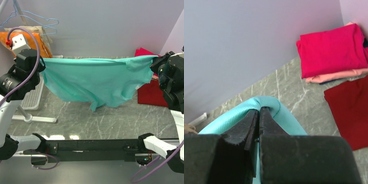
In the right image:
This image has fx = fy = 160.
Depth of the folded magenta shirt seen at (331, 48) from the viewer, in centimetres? 56.1 centimetres.
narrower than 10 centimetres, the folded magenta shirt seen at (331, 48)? No.
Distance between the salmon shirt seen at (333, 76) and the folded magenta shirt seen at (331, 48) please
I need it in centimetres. 10.3 centimetres.
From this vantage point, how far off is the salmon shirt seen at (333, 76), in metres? 0.568 metres.
